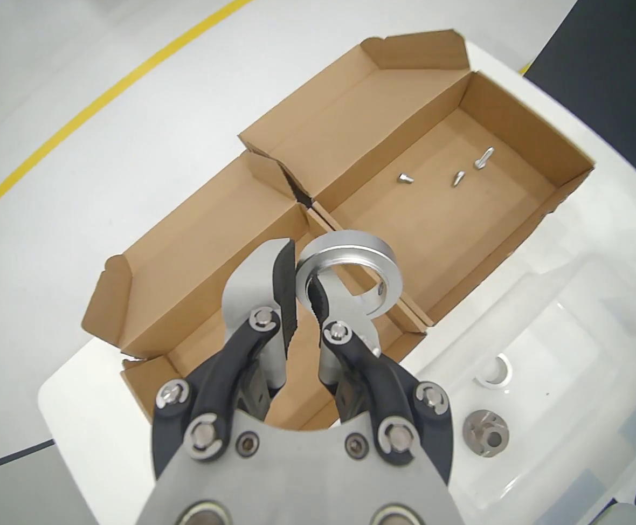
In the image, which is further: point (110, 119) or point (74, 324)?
point (110, 119)

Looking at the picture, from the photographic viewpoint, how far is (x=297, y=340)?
364 mm

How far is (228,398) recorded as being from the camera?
6.7 cm

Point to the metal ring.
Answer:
(355, 244)

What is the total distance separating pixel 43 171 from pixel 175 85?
3.047 feet

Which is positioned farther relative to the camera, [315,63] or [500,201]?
[315,63]

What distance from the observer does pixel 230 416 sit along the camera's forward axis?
0.06 meters

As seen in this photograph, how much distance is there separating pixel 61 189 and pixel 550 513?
2129mm

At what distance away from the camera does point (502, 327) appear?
1.119ft

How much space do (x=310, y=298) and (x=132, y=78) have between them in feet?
6.70

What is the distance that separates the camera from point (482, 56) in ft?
1.52

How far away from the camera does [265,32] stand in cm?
143.2

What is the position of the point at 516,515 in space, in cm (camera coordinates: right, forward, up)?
(25.4, 29.8, -32.1)

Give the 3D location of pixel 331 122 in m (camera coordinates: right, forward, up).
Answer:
(0.024, 0.449, 0.245)

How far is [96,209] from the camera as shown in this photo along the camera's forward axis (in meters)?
1.25

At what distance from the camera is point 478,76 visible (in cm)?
37.7

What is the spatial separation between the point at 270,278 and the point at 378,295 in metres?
0.06

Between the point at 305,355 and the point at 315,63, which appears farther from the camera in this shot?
the point at 315,63
